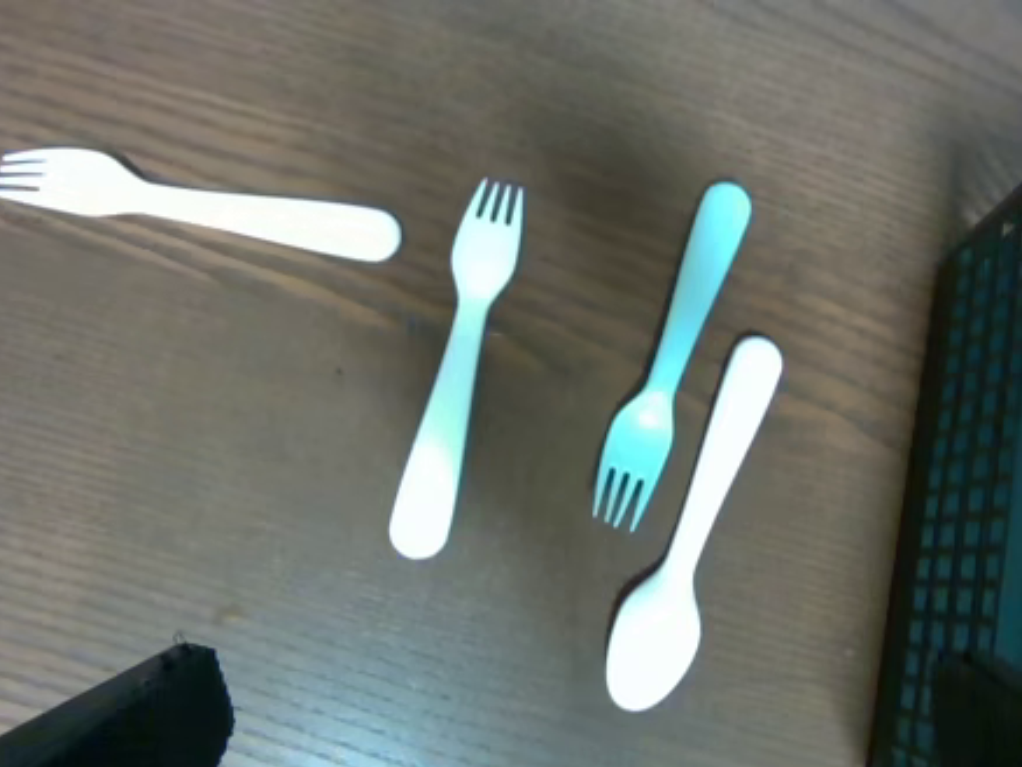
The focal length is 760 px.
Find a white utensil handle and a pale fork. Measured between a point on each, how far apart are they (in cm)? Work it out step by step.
White utensil handle: pixel (754, 371), depth ≈ 32.0 cm
Pale fork: pixel (488, 236), depth ≈ 31.4 cm
Offset across the image ≈ 12.5 cm
Depth offset = 32.0 - 31.4 = 0.6 cm
Distance = sqrt(offset across the image^2 + depth offset^2) = sqrt(12.5^2 + 0.6^2) = 12.5 cm
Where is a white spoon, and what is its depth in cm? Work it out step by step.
Position in the image: (654, 628)
Opposite edges: (633, 709), (745, 339)
Size in the image = sqrt((745 - 633)^2 + (709 - 339)^2) = 387 px
Actual size ≈ 15.7 cm
Depth = focal length * actual size / size in the image = 760 * 15.7 / 387 = 30.8 cm
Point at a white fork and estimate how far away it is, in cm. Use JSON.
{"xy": [80, 183], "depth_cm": 29.8}
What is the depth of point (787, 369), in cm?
32.7
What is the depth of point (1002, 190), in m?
0.36
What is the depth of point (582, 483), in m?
0.31
